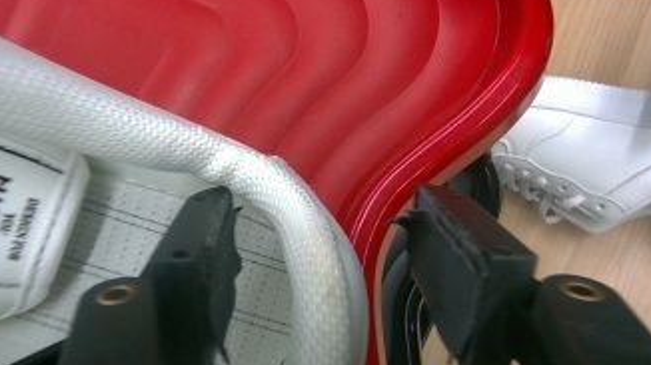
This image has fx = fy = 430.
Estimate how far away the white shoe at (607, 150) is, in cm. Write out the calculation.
Physical size ≈ 12.2 cm
Edges: (602, 231), (612, 85)
Size in the image = √((612 - 602)² + (231 - 85)²) = 146 px
Depth = focal length · physical size / size in the image = 430 · 12.2 / 146 = 35.9 cm
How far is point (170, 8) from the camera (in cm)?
18.6
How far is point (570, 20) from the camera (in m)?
0.460
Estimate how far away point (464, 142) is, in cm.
16.5
